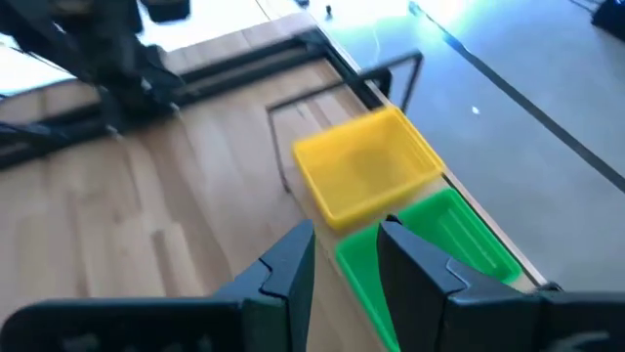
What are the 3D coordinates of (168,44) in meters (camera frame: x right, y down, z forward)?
(-0.320, -0.286, 0.676)

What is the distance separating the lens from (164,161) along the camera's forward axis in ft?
1.71

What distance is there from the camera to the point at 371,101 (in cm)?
58.4

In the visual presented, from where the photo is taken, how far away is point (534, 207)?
4.687ft

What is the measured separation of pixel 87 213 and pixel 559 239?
165.5cm

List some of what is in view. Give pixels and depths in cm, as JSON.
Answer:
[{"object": "green basket", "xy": [460, 228], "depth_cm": 36.1}]

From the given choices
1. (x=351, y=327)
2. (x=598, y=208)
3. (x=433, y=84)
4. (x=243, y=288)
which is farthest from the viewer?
(x=433, y=84)

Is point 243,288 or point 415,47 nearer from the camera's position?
point 243,288

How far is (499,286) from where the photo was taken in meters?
0.06

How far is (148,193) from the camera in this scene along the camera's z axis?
19.28 inches

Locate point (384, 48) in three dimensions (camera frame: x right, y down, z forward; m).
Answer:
(0.434, -0.835, 2.040)

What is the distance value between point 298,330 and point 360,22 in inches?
95.69

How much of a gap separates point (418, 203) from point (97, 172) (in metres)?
0.50

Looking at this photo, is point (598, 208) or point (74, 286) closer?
point (74, 286)

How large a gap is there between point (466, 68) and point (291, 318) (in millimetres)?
2202

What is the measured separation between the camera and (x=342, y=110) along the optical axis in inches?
22.92

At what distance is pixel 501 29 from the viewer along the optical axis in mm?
2152

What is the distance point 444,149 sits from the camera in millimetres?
1609
